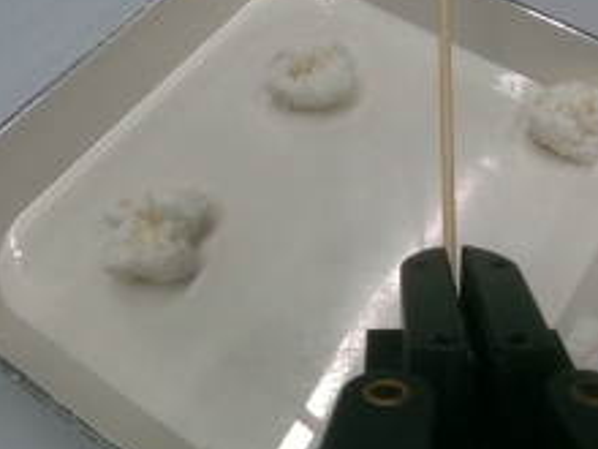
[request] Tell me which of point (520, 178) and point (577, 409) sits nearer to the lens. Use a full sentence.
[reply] Between point (577, 409) and point (520, 178), the nearer to the camera turns out to be point (577, 409).
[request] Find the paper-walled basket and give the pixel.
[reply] I can't spot any paper-walled basket.
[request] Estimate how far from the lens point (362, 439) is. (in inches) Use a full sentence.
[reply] Point (362, 439) lies at roughly 2.4 inches from the camera.
